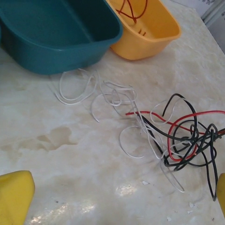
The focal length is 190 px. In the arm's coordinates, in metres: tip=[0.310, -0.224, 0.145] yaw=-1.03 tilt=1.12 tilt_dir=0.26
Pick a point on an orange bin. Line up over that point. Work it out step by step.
Orange bin: pixel (158, 42)
Where the gripper would land: (62, 208)
Gap right in the picture ≈ 0.096 m
Gap up in the picture ≈ 0.255 m
Picture right, in the arm's axes = (cos(yaw), sin(yaw)) = (cos(-1.03), sin(-1.03)) = (0.515, -0.857)
Picture up, in the arm's axes = (-sin(yaw), cos(yaw)) = (0.857, 0.515)
Move = gap right × picture right + gap up × picture up = 0.096 × (0.515, -0.857) + 0.255 × (0.857, 0.515) = (0.268, 0.049) m
New position = tip + move = (0.310, -0.224) + (0.268, 0.049) = (0.578, -0.175) m
Distance to move = √(0.268² + 0.049²) = 0.272 m
Lined up already (within 0.02 m)? 0.272 ≥ 0.02, so no
